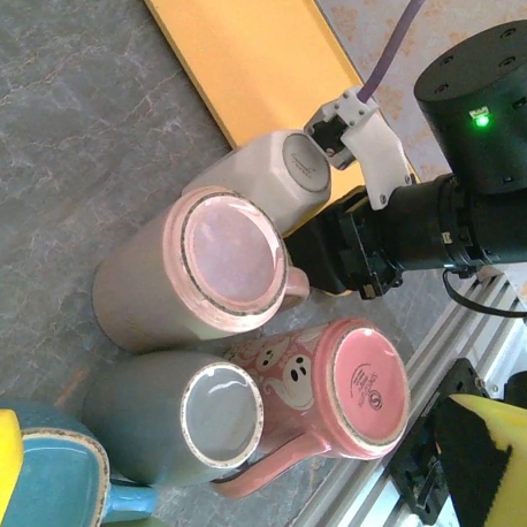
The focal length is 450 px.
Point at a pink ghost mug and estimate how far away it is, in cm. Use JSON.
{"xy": [353, 377], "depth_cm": 27.7}
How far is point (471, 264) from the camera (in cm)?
27.3
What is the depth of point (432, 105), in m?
0.217
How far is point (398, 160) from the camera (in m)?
0.301
